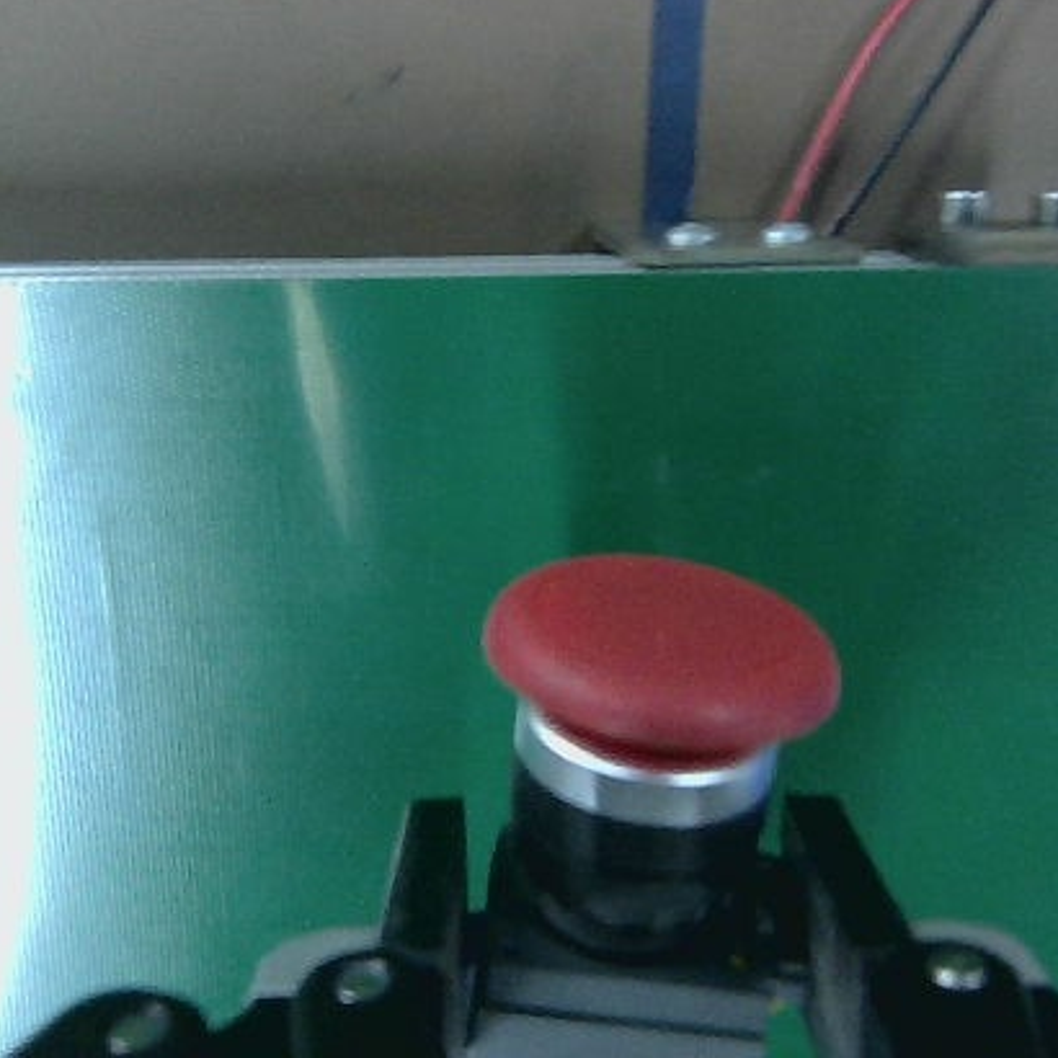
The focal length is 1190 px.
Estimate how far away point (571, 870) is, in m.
0.14
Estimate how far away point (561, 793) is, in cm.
13.4
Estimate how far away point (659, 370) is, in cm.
18.4
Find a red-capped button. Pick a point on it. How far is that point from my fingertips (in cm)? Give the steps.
Where the fingertips would meet: pixel (625, 879), depth ~ 16.0 cm
Red-capped button: pixel (669, 664), depth ~ 13.6 cm
Ahead = object depth - fingertip depth = 13.6 - 16.0 = -2.4 cm
Right of the fingertips ~ 0.3 cm
Down from the fingertips ~ -3.3 cm
Distance = sqrt(ahead**2 + right**2 + down**2) = sqrt((-2.4)**2 + 0.3**2 + (-3.3)**2) = 4.1 cm
